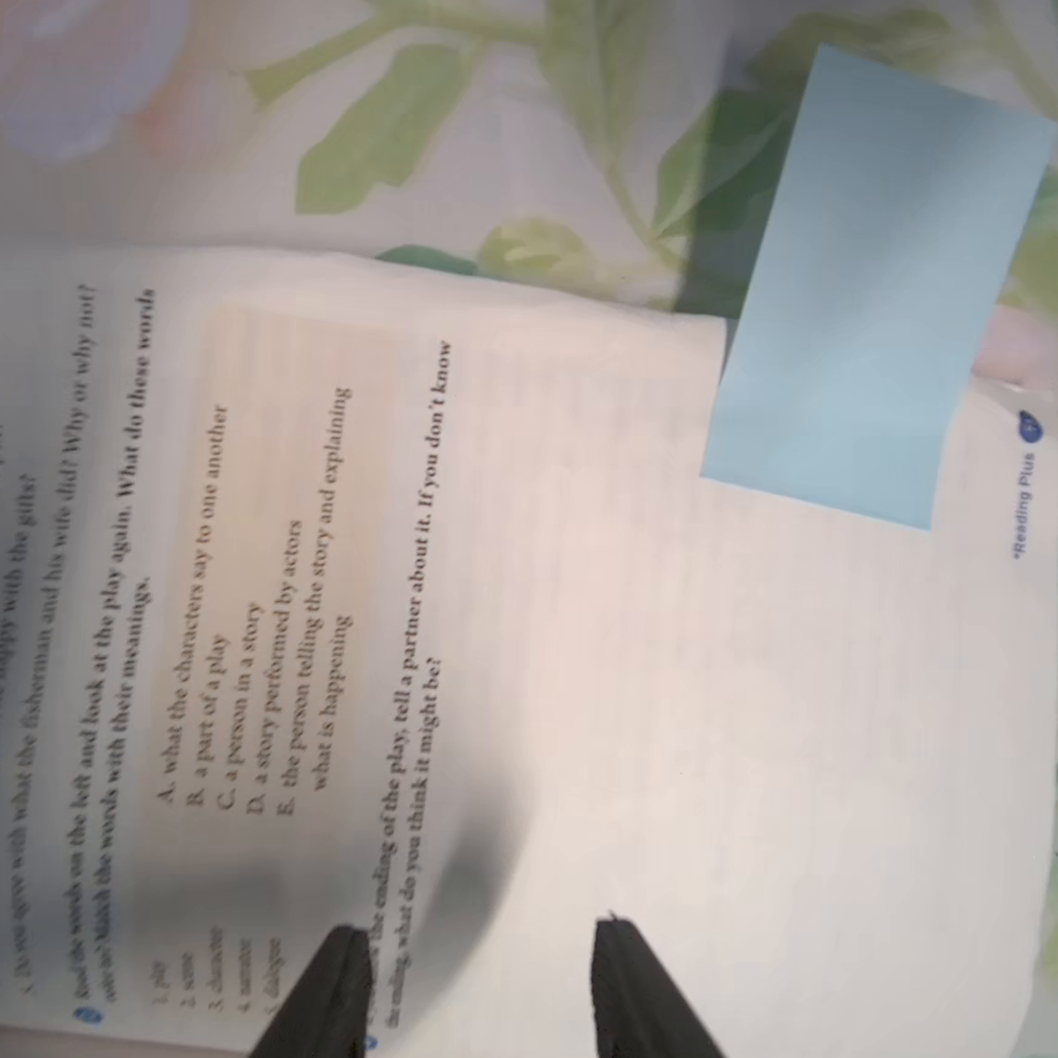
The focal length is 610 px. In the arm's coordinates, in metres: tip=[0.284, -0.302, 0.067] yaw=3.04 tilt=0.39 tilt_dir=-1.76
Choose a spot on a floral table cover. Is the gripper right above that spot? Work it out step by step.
Floral table cover: at (534, 140)
Going straight down, the gripper lands at: (485, 801)
Gap right in the image ~ 0.012 m
Gap up in the image ~ 0.134 m
Image right, in the arm's axes = (cos(yaw), sin(yaw)) = (cos(3.04), sin(3.04)) = (-0.995, 0.101)
Image up, in the arm's axes = (-sin(yaw), cos(yaw)) = (-0.101, -0.995)
Move = gap right * image right + gap up * image up = 0.012 * (-0.995, 0.101) + 0.134 * (-0.101, -0.995) = (-0.025, -0.132) m
Target = tip + move = (0.284, -0.302) + (-0.025, -0.132) = (0.259, -0.434) m
Length of the move = sqrt((-0.025)**2 + (-0.132)**2) = 0.134 m
Lined up (within 0.02 m)? 0.134 >= 0.02, so no
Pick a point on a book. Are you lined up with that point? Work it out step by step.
Book: at (266, 611)
Going straight down, the gripper lands at: (485, 801)
Gap right in the image ~ -0.044 m
Gap up in the image ~ 0.039 m
Image right, in the arm's axes = (cos(yaw), sin(yaw)) = (cos(3.04), sin(3.04)) = (-0.995, 0.101)
Image up, in the arm's axes = (-sin(yaw), cos(yaw)) = (-0.101, -0.995)
Move = gap right * image right + gap up * image up = -0.044 * (-0.995, 0.101) + 0.039 * (-0.101, -0.995) = (0.040, -0.043) m
Target = tip + move = (0.284, -0.302) + (0.040, -0.043) = (0.324, -0.345) m
Length of the move = sqrt(0.040**2 + (-0.043)**2) = 0.059 m
Lined up (within 0.02 m)? 0.059 >= 0.02, so no
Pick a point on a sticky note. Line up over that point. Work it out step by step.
Sticky note: at (912, 177)
Going straight down, the gripper lands at: (485, 801)
Gap right in the image ~ 0.085 m
Gap up in the image ~ 0.117 m
Image right, in the arm's axes = (cos(yaw), sin(yaw)) = (cos(3.04), sin(3.04)) = (-0.995, 0.101)
Image up, in the arm's axes = (-sin(yaw), cos(yaw)) = (-0.101, -0.995)
Move = gap right * image right + gap up * image up = 0.085 * (-0.995, 0.101) + 0.117 * (-0.101, -0.995) = (-0.096, -0.108) m
Target = tip + move = (0.284, -0.302) + (-0.096, -0.108) = (0.188, -0.410) m
Length of the move = sqrt((-0.096)**2 + (-0.108)**2) = 0.144 m
Lined up already (within 0.02 m)? 0.144 >= 0.02, so no
